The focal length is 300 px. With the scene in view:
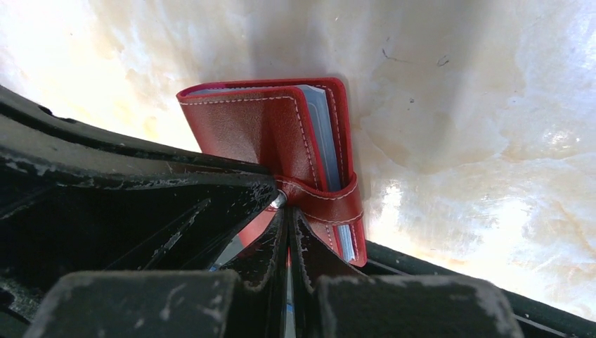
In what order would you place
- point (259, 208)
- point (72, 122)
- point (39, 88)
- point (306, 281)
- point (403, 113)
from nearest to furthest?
1. point (306, 281)
2. point (72, 122)
3. point (403, 113)
4. point (259, 208)
5. point (39, 88)

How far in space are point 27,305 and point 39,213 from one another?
20mm

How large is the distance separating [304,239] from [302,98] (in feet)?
0.161

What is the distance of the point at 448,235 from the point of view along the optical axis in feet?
0.429

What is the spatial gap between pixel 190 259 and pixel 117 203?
41mm

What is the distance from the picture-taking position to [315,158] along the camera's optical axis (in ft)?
0.398

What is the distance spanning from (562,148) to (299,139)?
8.6 cm

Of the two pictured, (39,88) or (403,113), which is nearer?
(403,113)

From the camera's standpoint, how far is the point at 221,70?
13.9cm

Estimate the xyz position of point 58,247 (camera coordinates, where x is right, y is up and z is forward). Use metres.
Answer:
(-0.059, -0.019, 0.074)

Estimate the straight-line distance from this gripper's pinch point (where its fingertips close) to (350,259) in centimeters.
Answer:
4.0

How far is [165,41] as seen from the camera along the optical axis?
0.477 feet

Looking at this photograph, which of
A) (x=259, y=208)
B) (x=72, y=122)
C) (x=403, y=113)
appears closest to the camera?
(x=72, y=122)

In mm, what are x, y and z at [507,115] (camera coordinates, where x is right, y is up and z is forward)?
(65, 17, 94)

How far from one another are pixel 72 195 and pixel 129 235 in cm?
2.2

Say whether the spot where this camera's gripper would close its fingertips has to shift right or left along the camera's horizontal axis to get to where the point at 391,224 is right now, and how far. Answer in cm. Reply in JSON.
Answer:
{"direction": "right", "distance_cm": 4.8}

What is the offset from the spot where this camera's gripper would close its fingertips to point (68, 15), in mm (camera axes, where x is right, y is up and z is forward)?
(-126, 108, 21)

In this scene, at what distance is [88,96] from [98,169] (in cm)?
18.0

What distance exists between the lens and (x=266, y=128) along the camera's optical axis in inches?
4.90

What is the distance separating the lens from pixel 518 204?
108mm

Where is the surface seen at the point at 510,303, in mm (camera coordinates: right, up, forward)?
(100, -62, 141)

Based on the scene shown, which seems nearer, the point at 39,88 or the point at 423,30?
the point at 423,30

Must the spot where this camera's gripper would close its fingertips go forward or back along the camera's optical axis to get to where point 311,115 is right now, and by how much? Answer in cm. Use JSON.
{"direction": "back", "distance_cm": 3.5}

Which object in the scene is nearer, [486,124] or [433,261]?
[486,124]

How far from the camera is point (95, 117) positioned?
0.222 meters

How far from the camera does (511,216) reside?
0.112 metres

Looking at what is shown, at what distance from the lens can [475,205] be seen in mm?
117
